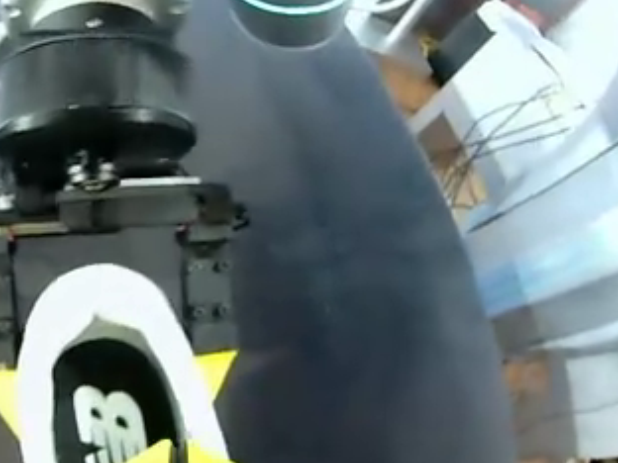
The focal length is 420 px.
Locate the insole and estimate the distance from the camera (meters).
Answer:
[105, 428], 0.153 meters

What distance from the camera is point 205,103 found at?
310mm

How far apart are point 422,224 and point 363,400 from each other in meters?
0.166

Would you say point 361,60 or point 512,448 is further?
point 361,60

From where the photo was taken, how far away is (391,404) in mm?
283

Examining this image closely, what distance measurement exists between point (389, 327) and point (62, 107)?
0.265m

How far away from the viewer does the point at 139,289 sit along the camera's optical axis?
117 millimetres

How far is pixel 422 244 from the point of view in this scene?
0.358 m

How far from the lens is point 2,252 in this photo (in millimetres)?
140

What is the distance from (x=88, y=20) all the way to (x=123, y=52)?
4.7cm

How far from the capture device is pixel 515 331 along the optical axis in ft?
2.190

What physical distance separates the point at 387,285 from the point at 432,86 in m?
1.876

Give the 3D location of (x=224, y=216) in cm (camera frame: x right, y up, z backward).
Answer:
(-3.6, 0.7, -17.9)

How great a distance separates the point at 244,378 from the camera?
0.783ft

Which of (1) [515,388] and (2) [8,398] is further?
(1) [515,388]

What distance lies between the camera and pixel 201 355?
175mm

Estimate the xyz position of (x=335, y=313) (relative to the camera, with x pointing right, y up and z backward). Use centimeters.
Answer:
(2.0, -5.6, -28.8)

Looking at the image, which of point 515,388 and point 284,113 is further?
point 515,388
